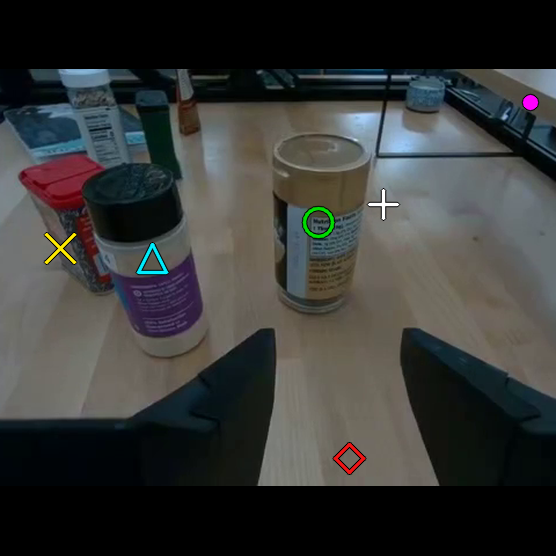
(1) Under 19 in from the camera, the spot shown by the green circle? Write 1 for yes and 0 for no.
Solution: 1
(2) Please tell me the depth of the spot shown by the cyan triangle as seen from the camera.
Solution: 7.5 in.
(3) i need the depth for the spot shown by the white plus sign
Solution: 15.5 in.
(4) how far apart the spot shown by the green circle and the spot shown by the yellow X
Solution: 7.9 in.
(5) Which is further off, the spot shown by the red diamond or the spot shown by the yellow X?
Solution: The spot shown by the yellow X.
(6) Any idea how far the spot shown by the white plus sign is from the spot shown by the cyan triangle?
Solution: 10.9 in.
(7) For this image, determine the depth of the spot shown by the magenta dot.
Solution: 7.8 in.
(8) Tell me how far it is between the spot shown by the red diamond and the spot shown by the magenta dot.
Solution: 8.7 in.
